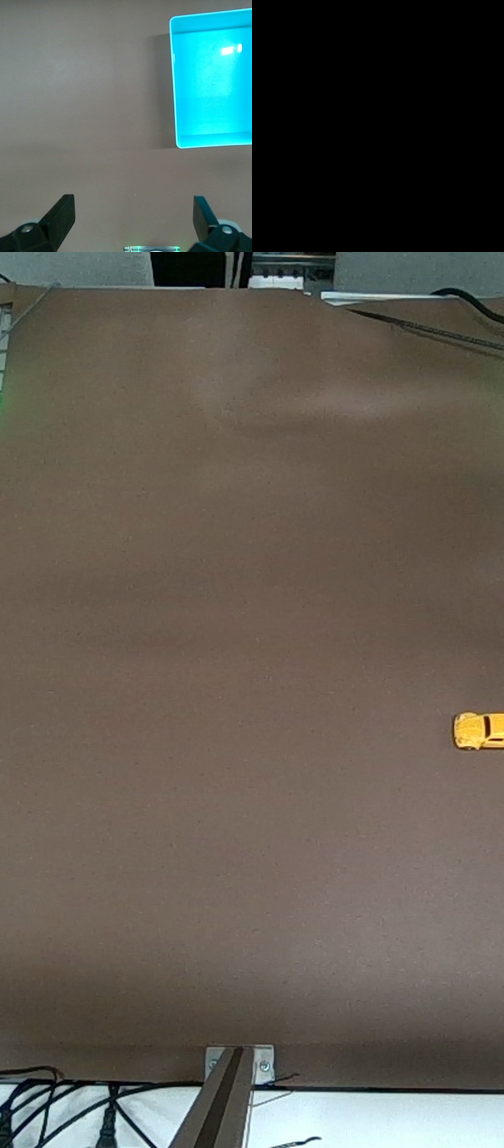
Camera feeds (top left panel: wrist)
Measured at the fingertips, my distance to the bin at (x=224, y=141) is forty-two centimetres.
